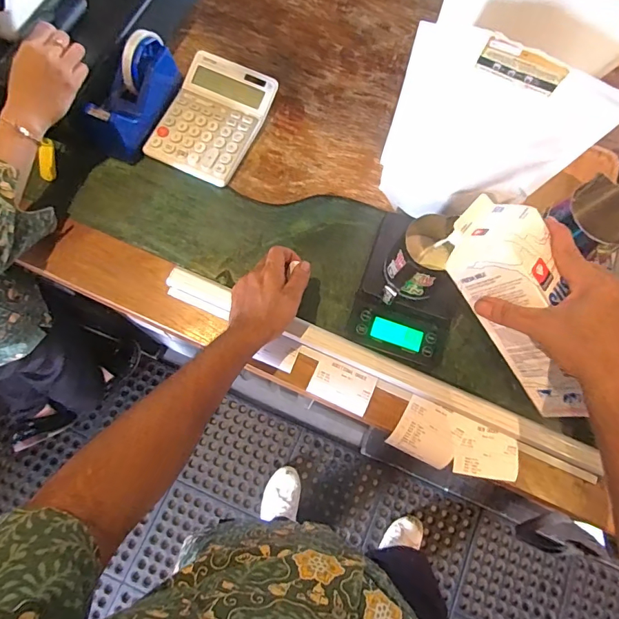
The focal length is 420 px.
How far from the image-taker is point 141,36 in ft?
1.853

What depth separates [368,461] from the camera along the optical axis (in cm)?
134.3

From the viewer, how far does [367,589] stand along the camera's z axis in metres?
0.356

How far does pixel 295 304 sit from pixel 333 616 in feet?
0.984

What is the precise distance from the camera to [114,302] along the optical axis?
0.579 metres

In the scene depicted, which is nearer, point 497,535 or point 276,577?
point 276,577

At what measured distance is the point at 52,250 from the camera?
0.581 meters

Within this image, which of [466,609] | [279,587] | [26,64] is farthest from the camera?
[466,609]

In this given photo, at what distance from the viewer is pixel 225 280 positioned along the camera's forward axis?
1.888 ft

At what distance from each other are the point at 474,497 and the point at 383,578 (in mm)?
888

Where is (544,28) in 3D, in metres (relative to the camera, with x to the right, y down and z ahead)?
(0.233, -0.279, 0.422)

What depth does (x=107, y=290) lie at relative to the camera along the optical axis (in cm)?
57.7

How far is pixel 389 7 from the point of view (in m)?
0.730

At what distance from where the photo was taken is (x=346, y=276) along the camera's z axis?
1.908 ft

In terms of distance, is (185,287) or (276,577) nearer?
(276,577)

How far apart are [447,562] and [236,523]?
99.3cm

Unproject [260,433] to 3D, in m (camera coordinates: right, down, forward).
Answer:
(-0.155, 0.393, 1.351)

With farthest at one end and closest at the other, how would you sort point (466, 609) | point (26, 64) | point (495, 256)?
point (466, 609) > point (26, 64) > point (495, 256)

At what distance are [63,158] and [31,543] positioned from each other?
0.519 meters

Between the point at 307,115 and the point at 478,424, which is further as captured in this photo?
the point at 307,115

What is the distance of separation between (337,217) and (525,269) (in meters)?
0.297

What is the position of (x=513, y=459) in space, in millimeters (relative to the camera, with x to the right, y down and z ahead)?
(252, 185, 525)

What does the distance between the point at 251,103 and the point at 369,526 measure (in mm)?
1210
